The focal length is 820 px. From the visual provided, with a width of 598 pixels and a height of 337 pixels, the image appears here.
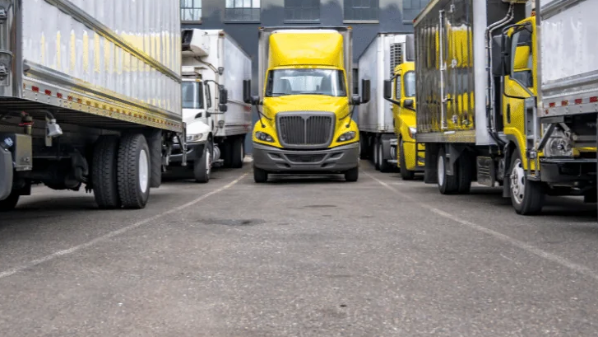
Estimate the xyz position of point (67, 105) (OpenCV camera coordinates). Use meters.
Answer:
(-2.35, -0.64, 8.32)

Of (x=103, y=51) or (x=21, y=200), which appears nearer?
(x=103, y=51)

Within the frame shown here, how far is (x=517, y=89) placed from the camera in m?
10.5

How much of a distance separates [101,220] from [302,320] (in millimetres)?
5935

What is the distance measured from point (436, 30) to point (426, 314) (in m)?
10.7

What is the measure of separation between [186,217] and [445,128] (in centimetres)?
550

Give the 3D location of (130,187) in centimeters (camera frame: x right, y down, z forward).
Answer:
(-228, 25, 1112)

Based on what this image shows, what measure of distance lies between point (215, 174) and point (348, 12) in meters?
16.6

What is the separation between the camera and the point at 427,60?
15.6m

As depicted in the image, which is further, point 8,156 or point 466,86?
point 466,86

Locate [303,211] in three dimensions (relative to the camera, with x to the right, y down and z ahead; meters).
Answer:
(0.05, 0.56, 10.79)

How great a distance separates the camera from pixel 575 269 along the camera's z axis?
597 cm

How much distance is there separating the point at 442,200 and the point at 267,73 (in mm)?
7874

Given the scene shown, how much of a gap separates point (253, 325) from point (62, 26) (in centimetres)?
502

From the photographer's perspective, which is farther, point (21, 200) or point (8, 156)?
point (21, 200)

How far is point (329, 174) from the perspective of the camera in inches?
817

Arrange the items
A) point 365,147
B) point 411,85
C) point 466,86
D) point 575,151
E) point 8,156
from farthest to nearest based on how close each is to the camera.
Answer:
point 365,147 > point 411,85 > point 466,86 > point 575,151 > point 8,156

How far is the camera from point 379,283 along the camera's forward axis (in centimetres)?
542

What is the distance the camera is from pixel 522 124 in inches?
405

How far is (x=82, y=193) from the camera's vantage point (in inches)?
614

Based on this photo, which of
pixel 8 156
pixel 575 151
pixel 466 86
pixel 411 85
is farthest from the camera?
pixel 411 85

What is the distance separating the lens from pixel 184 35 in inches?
821

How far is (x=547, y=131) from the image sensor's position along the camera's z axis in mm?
9151
